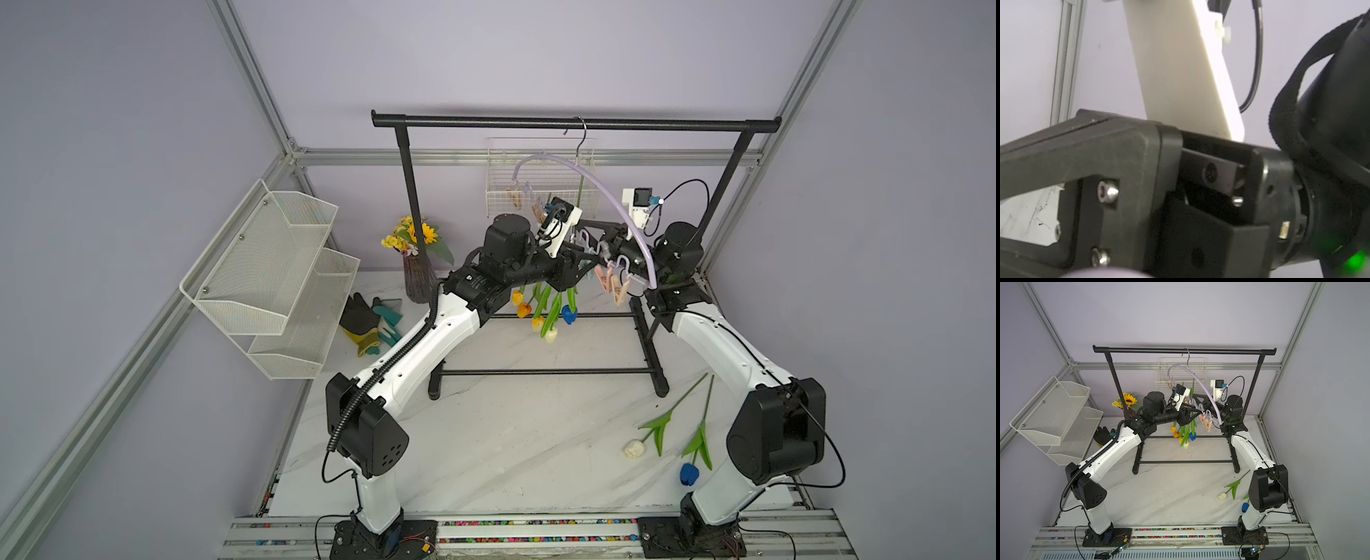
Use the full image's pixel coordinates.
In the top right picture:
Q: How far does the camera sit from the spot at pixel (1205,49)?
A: The spot at pixel (1205,49) sits about 11.2 centimetres away.
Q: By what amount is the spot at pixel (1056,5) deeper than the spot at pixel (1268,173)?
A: Close to 49.3 centimetres.
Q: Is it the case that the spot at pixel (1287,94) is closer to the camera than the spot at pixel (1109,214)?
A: no
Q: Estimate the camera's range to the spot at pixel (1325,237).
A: 16.5 centimetres from the camera.
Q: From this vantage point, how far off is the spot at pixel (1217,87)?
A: 11.6 centimetres or so.
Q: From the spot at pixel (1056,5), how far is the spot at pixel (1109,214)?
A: About 58.1 centimetres, straight-line.
